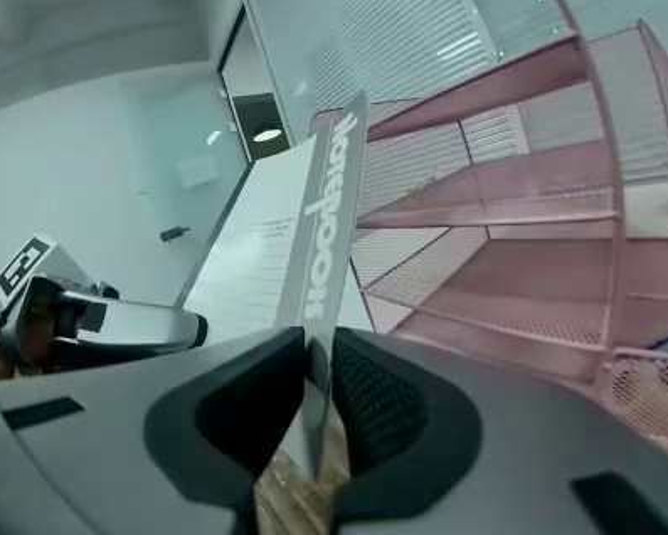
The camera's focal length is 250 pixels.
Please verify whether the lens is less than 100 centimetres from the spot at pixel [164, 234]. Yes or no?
No.
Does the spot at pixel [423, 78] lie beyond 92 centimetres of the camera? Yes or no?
No.
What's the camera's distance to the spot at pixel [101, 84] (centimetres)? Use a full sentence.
The spot at pixel [101, 84] appears at a camera distance of 116.2 centimetres.
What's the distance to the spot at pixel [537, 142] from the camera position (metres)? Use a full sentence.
Relative to the camera, the spot at pixel [537, 142] sits at a depth of 0.499 metres.
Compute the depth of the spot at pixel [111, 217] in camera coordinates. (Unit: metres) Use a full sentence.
From where the picture was taken, the spot at pixel [111, 217] is about 1.424 metres away.
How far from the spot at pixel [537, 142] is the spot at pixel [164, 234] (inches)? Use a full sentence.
The direct distance between the spot at pixel [164, 234] and the spot at pixel [537, 142] works out to 82.4 inches.
